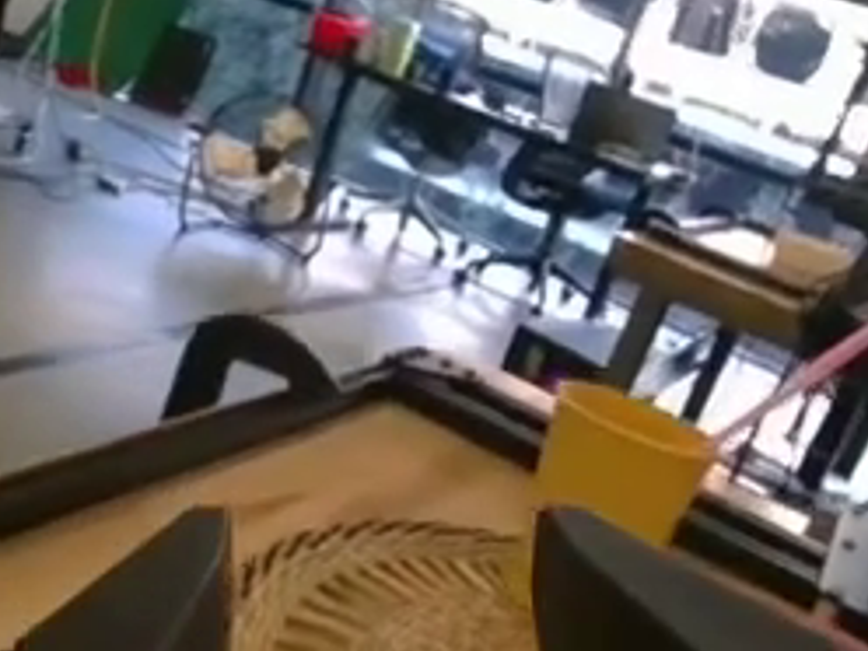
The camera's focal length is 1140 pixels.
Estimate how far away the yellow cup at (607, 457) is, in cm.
51.4
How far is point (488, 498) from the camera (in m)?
0.70
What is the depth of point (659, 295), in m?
1.97
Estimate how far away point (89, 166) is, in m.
4.84
